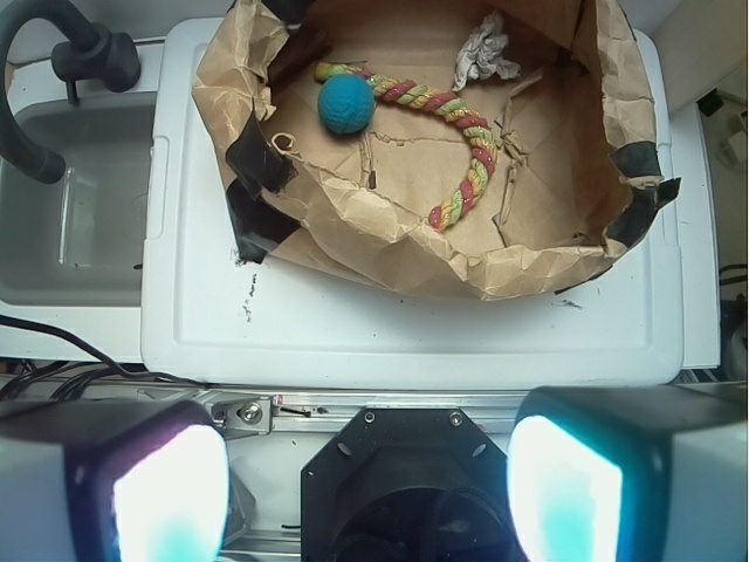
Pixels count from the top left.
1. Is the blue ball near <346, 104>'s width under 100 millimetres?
Yes.
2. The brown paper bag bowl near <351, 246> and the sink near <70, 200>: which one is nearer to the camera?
The brown paper bag bowl.
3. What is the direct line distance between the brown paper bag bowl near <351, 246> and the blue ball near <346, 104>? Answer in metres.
0.134 metres.
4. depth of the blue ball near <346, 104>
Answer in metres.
0.276 metres.
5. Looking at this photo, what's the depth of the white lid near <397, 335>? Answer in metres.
0.286 metres.
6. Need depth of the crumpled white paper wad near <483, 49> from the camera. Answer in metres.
0.274 metres.
